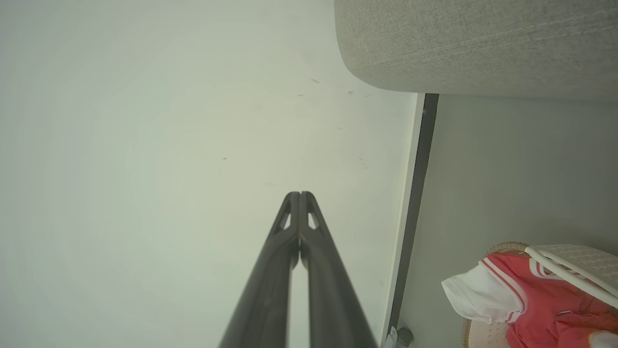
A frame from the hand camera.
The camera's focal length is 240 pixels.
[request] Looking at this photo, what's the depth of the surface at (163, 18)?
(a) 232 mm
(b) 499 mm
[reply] b
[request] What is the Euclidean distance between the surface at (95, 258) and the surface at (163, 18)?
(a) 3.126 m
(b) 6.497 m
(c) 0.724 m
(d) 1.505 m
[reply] c
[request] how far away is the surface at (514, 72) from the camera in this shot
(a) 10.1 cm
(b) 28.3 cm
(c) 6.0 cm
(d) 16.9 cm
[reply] d
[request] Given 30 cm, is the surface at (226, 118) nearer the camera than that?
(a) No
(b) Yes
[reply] a
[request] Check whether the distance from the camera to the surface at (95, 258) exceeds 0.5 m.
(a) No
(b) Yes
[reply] b
